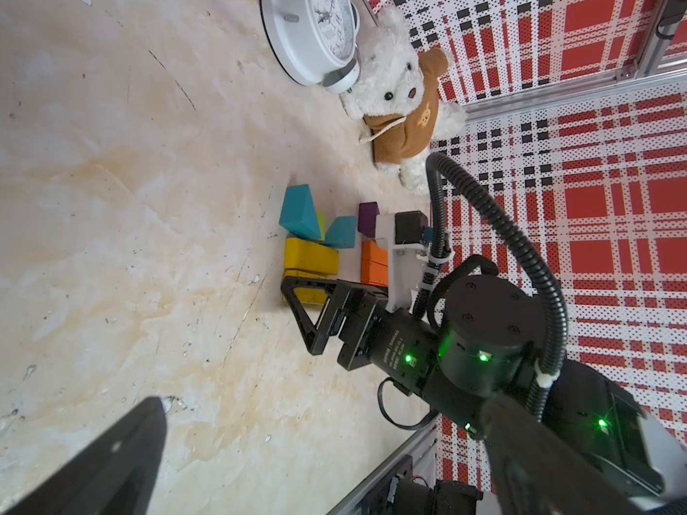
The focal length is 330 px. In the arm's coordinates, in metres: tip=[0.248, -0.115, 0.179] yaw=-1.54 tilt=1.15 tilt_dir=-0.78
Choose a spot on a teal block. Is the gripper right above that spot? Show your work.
Teal block: at (297, 215)
Going straight down, the gripper lands at: (66, 364)
Error right in the image ≈ 0.173 m
Error up in the image ≈ 0.114 m
Image right, in the arm's axes = (cos(yaw), sin(yaw)) = (cos(-1.54), sin(-1.54)) = (0.031, -1.000)
Image up, in the arm's axes = (-sin(yaw), cos(yaw)) = (1.000, 0.031)
Move = error right × image right + error up × image up = 0.173 × (0.031, -1.000) + 0.114 × (1.000, 0.031) = (0.119, -0.169) m
Goal = tip + move = (0.248, -0.115) + (0.119, -0.169) = (0.367, -0.284) m
Distance to move = √(0.119² + (-0.169)²) = 0.207 m
Lined up (within 0.02 m)? 0.207 ≥ 0.02, so no
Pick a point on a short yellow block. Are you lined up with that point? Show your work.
Short yellow block: at (310, 257)
Going straight down, the gripper lands at: (66, 364)
Error right in the image ≈ 0.210 m
Error up in the image ≈ 0.078 m
Image right, in the arm's axes = (cos(yaw), sin(yaw)) = (cos(-1.54), sin(-1.54)) = (0.031, -1.000)
Image up, in the arm's axes = (-sin(yaw), cos(yaw)) = (1.000, 0.031)
Move = error right × image right + error up × image up = 0.210 × (0.031, -1.000) + 0.078 × (1.000, 0.031) = (0.085, -0.208) m
Goal = tip + move = (0.248, -0.115) + (0.085, -0.208) = (0.333, -0.323) m
Distance to move = √(0.085² + (-0.208)²) = 0.225 m
Lined up (within 0.02 m)? 0.225 ≥ 0.02, so no
